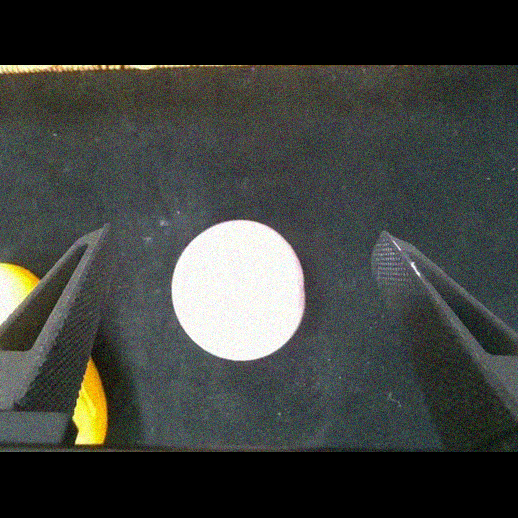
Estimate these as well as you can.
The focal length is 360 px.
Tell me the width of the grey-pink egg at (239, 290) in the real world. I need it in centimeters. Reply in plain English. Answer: The width across the grey-pink egg at (239, 290) works out to 6.2 cm.
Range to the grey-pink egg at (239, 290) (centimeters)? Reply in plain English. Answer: In this image, the depth of the grey-pink egg at (239, 290) is roughly 15.9 cm.
